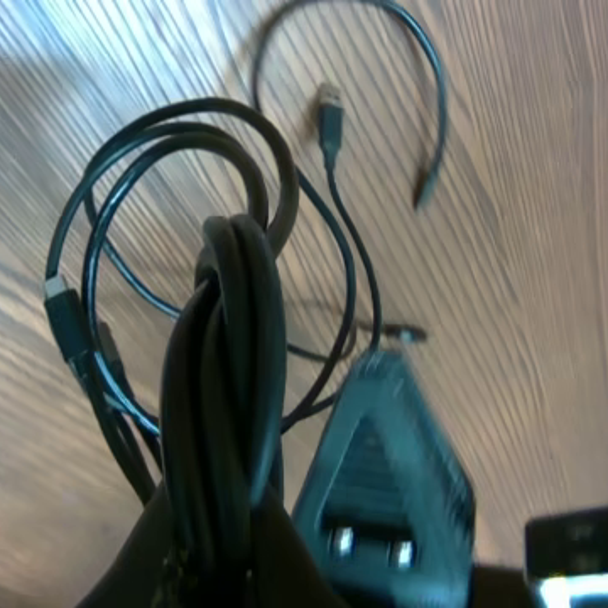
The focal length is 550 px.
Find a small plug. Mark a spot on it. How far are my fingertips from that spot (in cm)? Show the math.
Where the fingertips would meet: at (221, 499), depth ≈ 9.5 cm
Small plug: at (331, 110), depth ≈ 32.1 cm
Ahead = object depth - fingertip depth = 32.1 - 9.5 = 22.6 cm
Right of the fingertips ≈ 6.2 cm
Down from the fingertips ≈ -14.8 cm
Total distance = sqrt(ahead^2 + right^2 + down^2) = sqrt(22.6^2 + 6.2^2 + (-14.8)^2) = 27.7 cm
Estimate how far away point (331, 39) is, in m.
0.304
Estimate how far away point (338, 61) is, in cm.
31.1
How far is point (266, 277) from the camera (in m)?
0.088
